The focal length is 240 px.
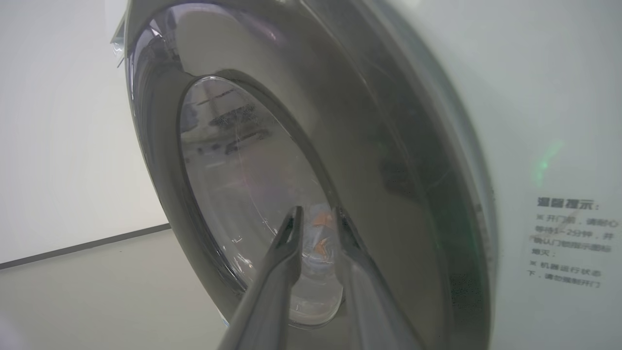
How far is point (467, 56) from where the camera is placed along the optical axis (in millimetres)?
77

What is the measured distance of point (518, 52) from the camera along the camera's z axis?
81 mm

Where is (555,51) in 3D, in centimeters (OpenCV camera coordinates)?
(9.4, -5.4, 8.4)

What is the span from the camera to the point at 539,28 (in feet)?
0.282

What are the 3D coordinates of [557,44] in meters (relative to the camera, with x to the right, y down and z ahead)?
(0.095, -0.057, 0.083)

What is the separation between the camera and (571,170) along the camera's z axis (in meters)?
0.091

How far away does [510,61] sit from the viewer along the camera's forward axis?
80mm

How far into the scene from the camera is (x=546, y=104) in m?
0.087

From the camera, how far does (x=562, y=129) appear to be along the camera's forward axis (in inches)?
3.51

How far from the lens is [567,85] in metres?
0.085

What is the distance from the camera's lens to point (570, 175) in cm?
8.9
